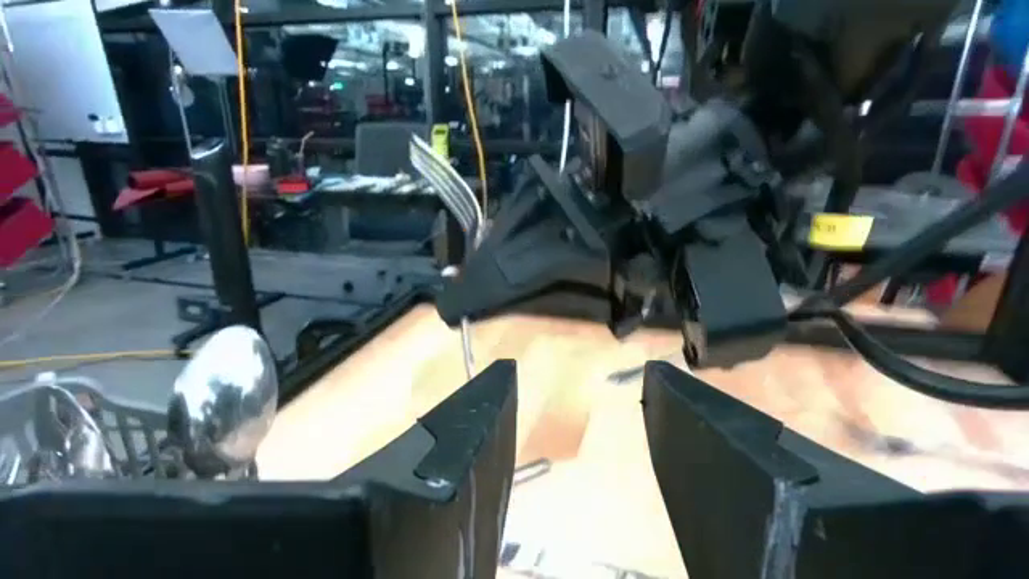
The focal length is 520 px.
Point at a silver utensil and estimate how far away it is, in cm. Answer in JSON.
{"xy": [222, 402], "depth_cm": 20.9}
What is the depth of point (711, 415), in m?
0.077
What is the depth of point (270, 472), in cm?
41.5
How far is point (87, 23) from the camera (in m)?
3.068
